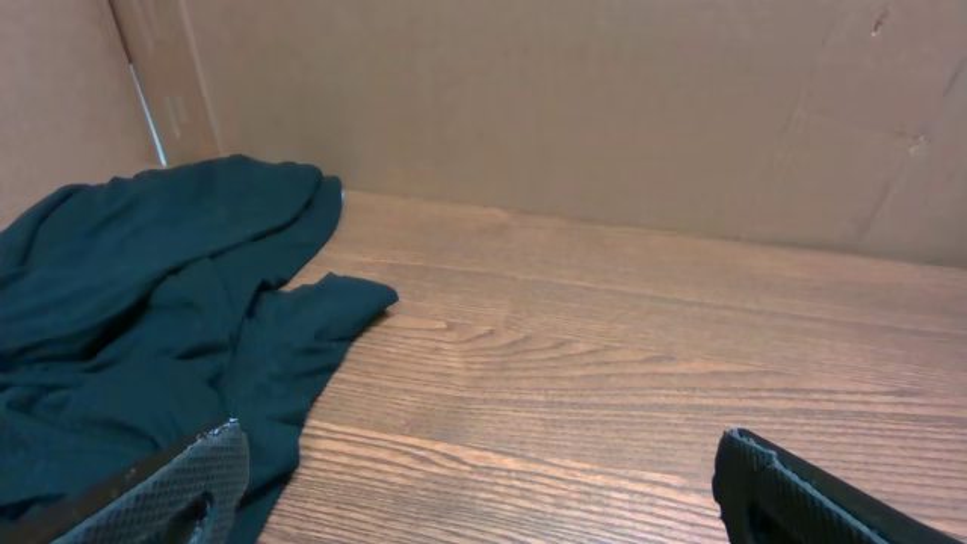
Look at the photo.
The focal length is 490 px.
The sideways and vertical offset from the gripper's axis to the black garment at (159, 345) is 21.4 cm left and 11.1 cm down.
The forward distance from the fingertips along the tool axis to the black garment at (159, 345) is 19.5 cm.
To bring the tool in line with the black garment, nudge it left.
